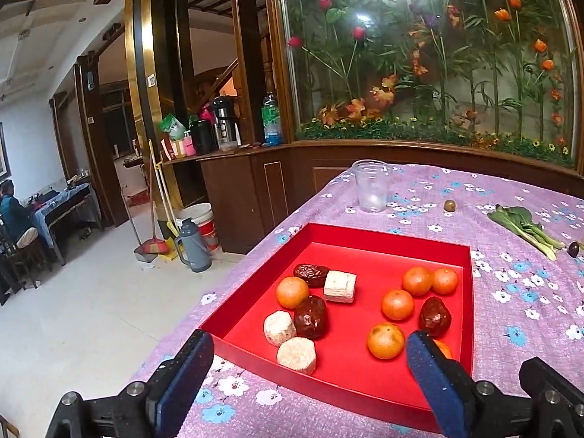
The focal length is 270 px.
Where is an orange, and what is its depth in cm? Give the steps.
Pixel: (384, 340)
Opposite edges: (372, 354), (399, 327)
Size in the image = sqrt((399 - 372)**2 + (354 - 327)**2) = 38 px
Real size ~ 3.1 cm
Distance from the camera = focal length * real size / size in the image = 270 * 3.1 / 38 = 22.0 cm
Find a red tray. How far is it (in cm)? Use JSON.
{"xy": [360, 383], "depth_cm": 19.9}
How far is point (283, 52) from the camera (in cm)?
118.0
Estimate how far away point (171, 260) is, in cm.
190.5
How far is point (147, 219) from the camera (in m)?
2.730
